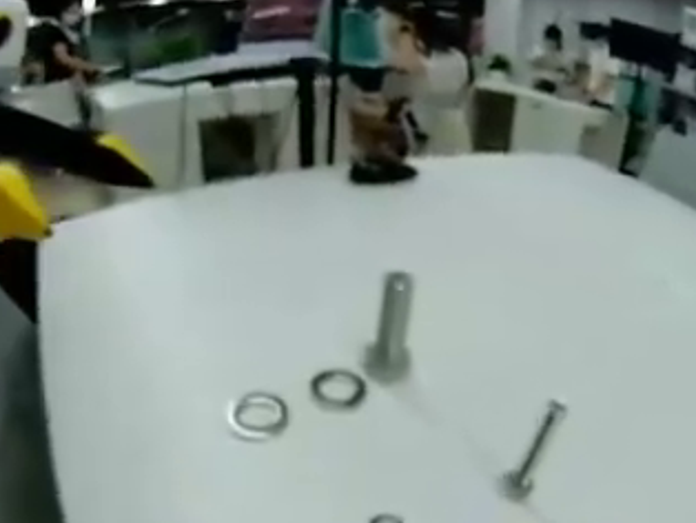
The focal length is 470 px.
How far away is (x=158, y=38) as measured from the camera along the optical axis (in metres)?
3.724

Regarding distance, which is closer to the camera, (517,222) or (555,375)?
(555,375)

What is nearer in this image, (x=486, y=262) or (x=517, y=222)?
(x=486, y=262)

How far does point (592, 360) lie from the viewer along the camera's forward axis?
0.317 m

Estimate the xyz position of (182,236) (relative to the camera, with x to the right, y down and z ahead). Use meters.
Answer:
(-0.172, -0.031, 0.474)

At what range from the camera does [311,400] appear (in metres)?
0.264

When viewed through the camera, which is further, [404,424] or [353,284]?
[353,284]

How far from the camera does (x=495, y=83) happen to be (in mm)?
3056

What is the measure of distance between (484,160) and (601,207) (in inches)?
9.80

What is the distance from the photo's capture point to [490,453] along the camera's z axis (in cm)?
23.4

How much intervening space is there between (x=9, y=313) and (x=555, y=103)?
3126 millimetres

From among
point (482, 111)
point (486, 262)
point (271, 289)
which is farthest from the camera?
point (482, 111)

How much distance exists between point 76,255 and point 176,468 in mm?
318

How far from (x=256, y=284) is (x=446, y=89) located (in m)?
1.857

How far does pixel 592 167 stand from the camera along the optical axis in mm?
993

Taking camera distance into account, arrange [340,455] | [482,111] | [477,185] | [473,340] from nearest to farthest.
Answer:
1. [340,455]
2. [473,340]
3. [477,185]
4. [482,111]

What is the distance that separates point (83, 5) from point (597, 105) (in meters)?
4.531

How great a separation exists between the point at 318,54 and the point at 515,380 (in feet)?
1.857

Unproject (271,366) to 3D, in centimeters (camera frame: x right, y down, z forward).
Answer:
(-4.8, 6.6, 29.0)

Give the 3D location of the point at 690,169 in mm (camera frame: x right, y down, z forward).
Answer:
(768, -253, 844)

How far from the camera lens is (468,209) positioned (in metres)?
0.591

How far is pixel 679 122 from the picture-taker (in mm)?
2628

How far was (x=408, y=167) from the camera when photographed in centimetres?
69.7
